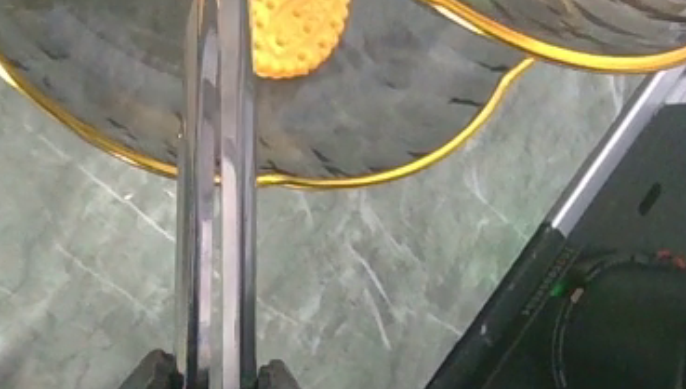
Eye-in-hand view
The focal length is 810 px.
The camera's distance to point (521, 311) is greater than its distance to point (315, 166) by 7 cm.
Point (129, 174) sits 24 cm from the camera.
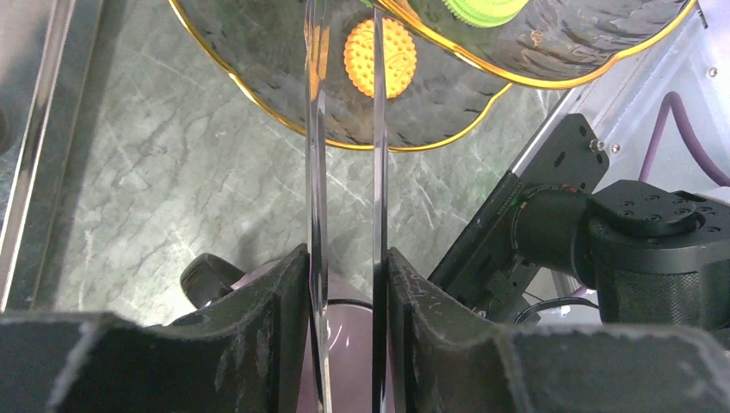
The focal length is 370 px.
The camera's distance to point (564, 265) is greater than its distance to point (171, 234) by 5 cm.
Point (46, 132) sits 18 cm from the camera.
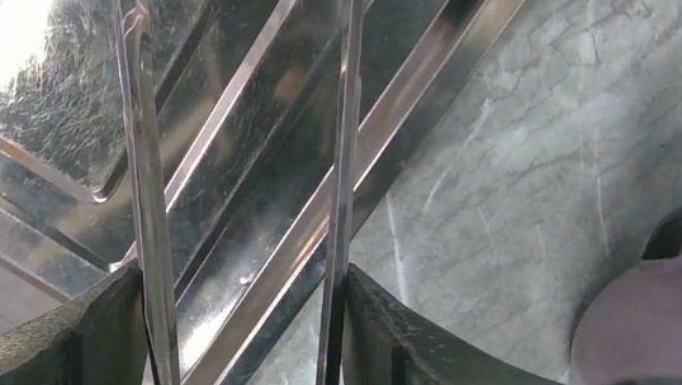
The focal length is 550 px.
Point (563, 251) sits 22 cm from the camera.
